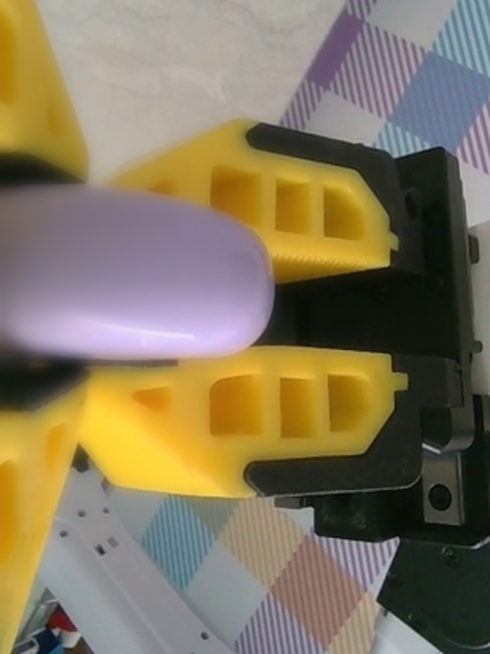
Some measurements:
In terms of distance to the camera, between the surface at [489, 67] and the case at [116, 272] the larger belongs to the surface at [489, 67].
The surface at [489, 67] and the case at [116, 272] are 26 inches apart.
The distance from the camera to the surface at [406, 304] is 6 inches.
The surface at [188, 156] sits 4 inches from the camera.
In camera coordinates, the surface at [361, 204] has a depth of 5 inches.
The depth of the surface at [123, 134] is 20 inches.
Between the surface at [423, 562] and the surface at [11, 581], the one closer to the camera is the surface at [11, 581].
